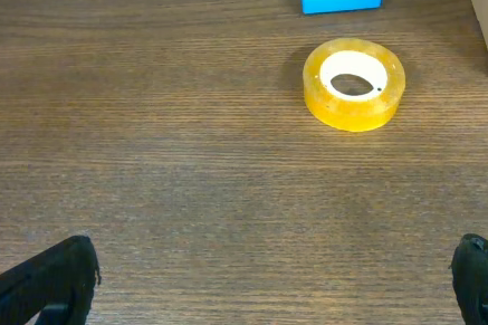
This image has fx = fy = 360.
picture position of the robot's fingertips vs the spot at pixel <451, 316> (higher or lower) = Higher.
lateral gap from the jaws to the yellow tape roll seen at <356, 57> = 4.5cm to the right.
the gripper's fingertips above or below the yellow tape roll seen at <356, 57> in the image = Below.
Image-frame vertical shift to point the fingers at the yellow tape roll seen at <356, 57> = Up.
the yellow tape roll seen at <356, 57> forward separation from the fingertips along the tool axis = 13.7cm.
